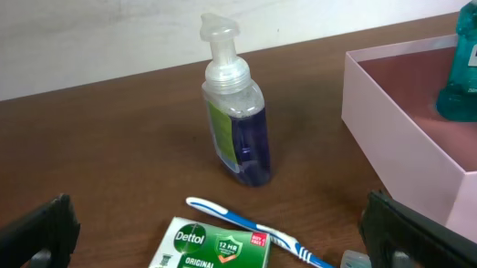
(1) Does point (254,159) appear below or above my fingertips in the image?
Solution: Above.
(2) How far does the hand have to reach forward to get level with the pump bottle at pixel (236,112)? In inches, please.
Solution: 6.5 inches.
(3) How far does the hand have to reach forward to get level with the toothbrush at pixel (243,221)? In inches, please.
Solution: 5.0 inches.
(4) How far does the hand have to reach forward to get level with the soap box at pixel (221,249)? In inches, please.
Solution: 3.4 inches.
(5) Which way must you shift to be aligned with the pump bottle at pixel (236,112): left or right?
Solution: Right.
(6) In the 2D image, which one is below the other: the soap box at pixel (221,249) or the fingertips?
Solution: The soap box at pixel (221,249).
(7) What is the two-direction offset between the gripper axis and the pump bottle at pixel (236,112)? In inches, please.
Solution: 0.5 inches right and 2.0 inches down.
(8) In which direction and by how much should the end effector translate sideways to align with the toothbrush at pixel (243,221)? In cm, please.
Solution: 2.0 centimeters right.
